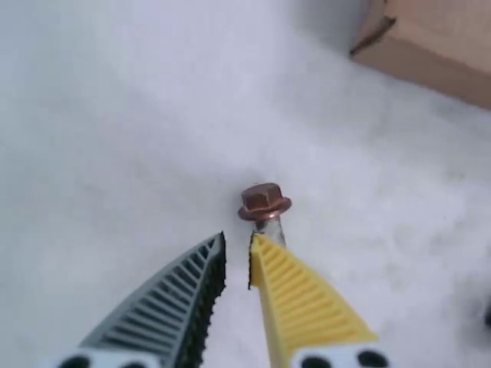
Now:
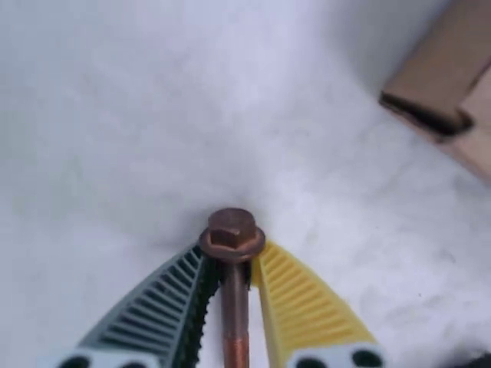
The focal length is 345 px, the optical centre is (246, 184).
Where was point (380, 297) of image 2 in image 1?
[380, 221]
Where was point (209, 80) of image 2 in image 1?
[192, 80]
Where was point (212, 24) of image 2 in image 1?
[184, 41]
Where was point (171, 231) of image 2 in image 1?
[192, 208]
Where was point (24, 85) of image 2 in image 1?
[59, 121]
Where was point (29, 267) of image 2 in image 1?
[84, 272]
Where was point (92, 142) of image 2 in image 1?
[116, 151]
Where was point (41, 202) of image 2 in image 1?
[85, 211]
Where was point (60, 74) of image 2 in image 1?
[85, 106]
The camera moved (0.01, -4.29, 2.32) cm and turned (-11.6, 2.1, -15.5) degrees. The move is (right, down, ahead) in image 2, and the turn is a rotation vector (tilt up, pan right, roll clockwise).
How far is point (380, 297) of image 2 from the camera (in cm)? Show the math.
Same point in image 1: (380, 221)
Lens distortion: small
Without the rotation = (380, 221) rotated by (11.6, -2.1, 15.5) degrees = (359, 184)
Shift in y = 184 - 297 = -113 px
Pixels from centre = 184 - 184 = 0 px
Depth = (focal length · move down - pixels from centre · move ahead) / shift = (345 · (-4.29) - 0 · 2.32) / (-113) = (-1480.05 - 0) / (-113) = -1480.05 / (-113) = 13.1 cm
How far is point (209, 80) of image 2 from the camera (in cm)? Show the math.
Same point in image 1: (192, 80)
Lens distortion: small
Without the rotation = (192, 80) rotated by (11.6, -2.1, 15.5) degrees = (216, -16)
Shift in y = -16 - 80 = -96 px
Pixels from centre = -16 - 184 = -200 px
Depth = (focal length · move down - pixels from centre · move ahead) / shift = (345 · (-4.29) - (-200) · 2.32) / (-96) = (-1480.05 - (-464)) / (-96) = -1016.05 / (-96) = 10.6 cm
